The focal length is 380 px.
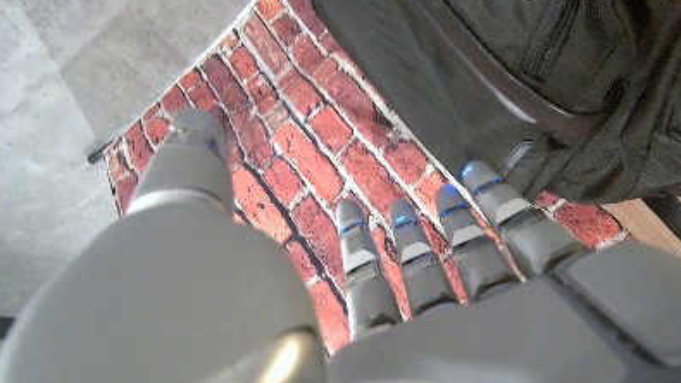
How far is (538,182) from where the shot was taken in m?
0.264

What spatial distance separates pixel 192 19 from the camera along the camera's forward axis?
104.7cm

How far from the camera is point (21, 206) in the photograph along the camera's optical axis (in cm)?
117.7

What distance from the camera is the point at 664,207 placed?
0.381 metres

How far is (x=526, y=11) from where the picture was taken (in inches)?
7.25

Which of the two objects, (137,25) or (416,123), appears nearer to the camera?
(416,123)

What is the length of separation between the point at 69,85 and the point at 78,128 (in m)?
0.121

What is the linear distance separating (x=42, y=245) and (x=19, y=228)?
0.094m

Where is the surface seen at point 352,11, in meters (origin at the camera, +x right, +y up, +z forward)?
(0.013, 0.150, 0.359)

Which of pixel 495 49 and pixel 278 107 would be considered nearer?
pixel 495 49

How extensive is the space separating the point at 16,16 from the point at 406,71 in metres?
0.926

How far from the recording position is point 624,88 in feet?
0.598

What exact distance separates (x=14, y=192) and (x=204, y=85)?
0.567 meters

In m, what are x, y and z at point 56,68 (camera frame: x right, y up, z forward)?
(-0.639, 0.255, 0.987)

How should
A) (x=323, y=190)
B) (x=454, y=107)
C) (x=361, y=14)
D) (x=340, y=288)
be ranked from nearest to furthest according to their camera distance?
(x=454, y=107), (x=361, y=14), (x=340, y=288), (x=323, y=190)

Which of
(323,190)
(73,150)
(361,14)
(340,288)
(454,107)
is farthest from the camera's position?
(73,150)

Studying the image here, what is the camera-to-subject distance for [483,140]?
11.87 inches

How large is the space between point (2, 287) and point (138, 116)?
705 mm

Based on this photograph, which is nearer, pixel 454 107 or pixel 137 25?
pixel 454 107

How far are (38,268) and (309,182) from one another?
3.539ft

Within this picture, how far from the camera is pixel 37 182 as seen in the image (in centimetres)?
115.0

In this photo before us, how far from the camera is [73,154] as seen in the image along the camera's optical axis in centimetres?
114.2

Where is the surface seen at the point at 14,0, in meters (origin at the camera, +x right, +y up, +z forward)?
(-0.637, 0.344, 0.877)
